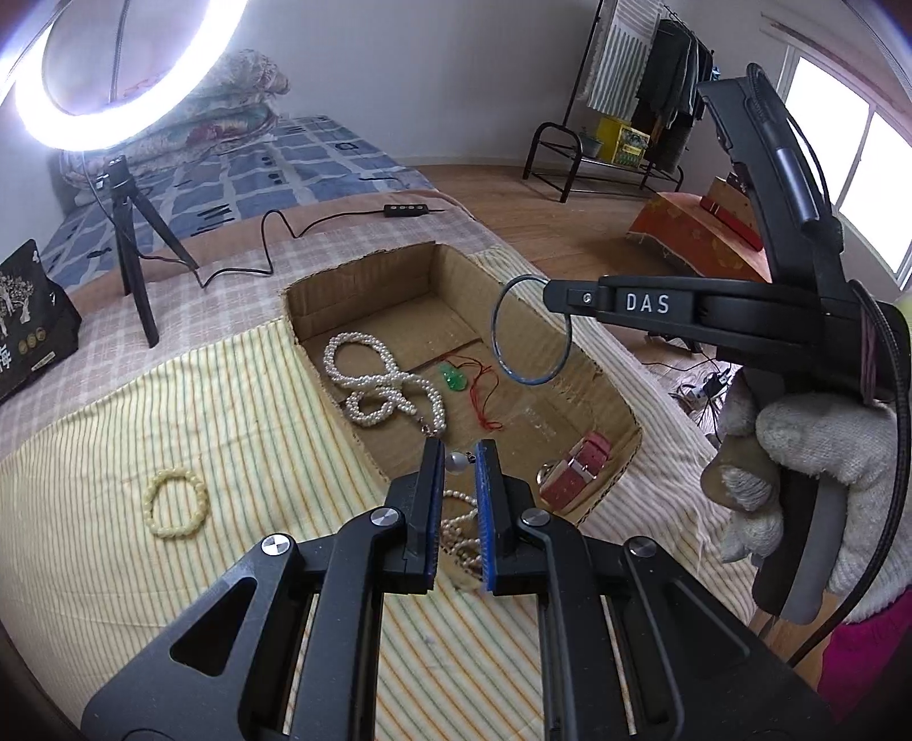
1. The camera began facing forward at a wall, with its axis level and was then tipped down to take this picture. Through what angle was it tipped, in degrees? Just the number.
49
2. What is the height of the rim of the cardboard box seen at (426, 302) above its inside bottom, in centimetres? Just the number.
5.5
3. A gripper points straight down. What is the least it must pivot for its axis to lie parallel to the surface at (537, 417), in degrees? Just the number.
89
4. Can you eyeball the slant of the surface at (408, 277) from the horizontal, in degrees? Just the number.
78
